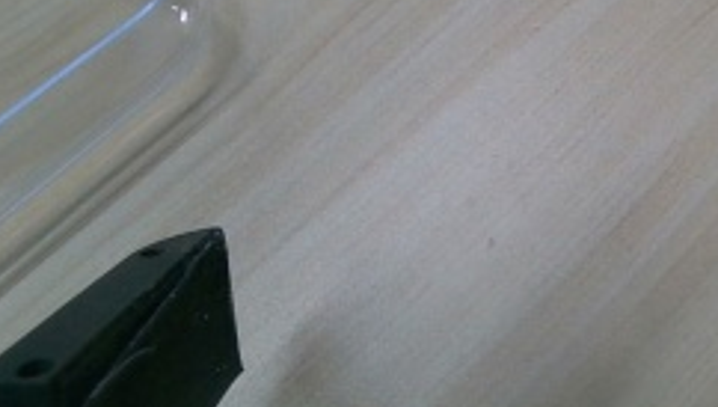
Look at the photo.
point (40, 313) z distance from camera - 14 cm.
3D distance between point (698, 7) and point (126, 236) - 14 cm.
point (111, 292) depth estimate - 8 cm.
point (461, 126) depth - 14 cm.
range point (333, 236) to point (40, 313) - 6 cm.
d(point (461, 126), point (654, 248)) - 5 cm.
